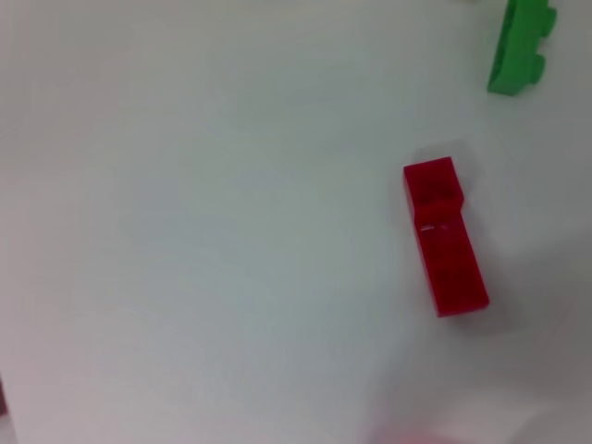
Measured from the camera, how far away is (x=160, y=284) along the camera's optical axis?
0.194 meters

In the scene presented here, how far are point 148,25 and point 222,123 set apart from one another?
4.4 centimetres

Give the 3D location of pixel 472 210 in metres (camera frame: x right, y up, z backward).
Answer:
(0.057, 0.005, -0.189)

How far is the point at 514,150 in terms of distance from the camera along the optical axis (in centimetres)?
18.9

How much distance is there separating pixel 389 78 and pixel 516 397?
4.49 inches

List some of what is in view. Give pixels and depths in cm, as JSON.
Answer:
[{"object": "green block", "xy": [523, 47], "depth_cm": 17.5}]

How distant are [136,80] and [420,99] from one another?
0.326 ft

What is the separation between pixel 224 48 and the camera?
19.7 centimetres

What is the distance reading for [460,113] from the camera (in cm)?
19.1

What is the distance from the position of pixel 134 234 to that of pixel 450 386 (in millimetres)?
119

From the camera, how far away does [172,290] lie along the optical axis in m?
0.194

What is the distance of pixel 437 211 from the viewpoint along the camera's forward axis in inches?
7.03

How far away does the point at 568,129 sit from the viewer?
18.8 cm

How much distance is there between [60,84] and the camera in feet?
0.657

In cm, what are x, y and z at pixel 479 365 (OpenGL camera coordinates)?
(5.9, -4.6, -18.6)
